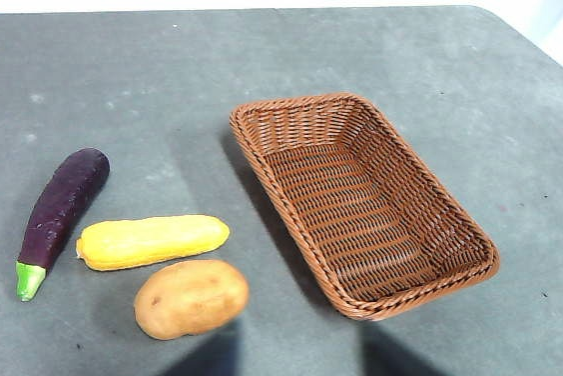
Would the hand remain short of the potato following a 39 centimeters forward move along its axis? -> nope
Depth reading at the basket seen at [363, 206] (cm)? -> 52.8 centimeters
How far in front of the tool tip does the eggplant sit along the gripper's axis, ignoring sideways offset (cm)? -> 27.6 centimeters
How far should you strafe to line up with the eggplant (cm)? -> left 21.2 centimeters
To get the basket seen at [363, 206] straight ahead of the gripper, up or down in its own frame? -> down
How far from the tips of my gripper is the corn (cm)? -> 30.1 centimeters
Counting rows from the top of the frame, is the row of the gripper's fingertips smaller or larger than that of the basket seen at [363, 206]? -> larger
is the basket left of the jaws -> nope
